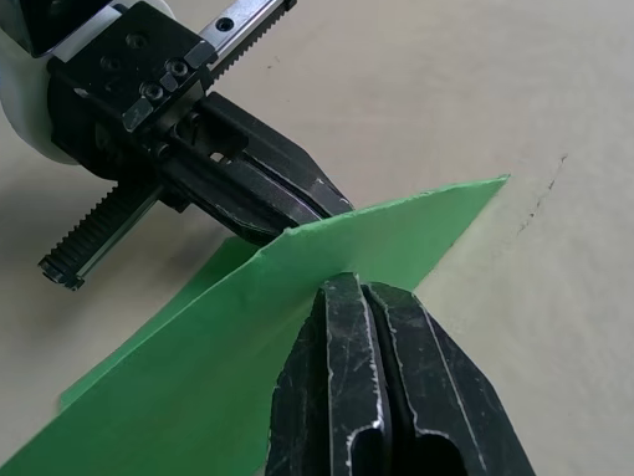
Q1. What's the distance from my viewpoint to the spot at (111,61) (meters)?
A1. 0.141 meters

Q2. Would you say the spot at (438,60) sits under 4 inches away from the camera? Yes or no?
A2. No

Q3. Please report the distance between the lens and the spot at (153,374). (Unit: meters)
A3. 0.097 meters

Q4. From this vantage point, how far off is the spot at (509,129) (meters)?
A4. 0.159 meters

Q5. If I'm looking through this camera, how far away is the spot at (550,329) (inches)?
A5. 4.6 inches

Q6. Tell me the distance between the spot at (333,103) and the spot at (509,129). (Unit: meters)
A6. 0.077 meters

